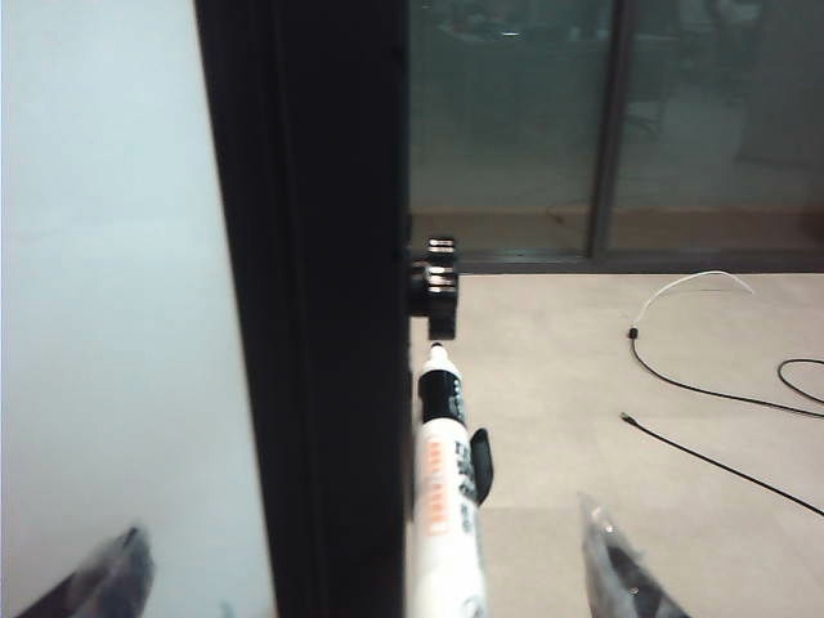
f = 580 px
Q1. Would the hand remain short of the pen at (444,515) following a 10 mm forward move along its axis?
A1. yep

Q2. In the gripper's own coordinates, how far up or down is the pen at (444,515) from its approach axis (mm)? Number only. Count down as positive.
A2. +22

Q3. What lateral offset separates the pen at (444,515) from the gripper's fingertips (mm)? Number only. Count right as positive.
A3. +14

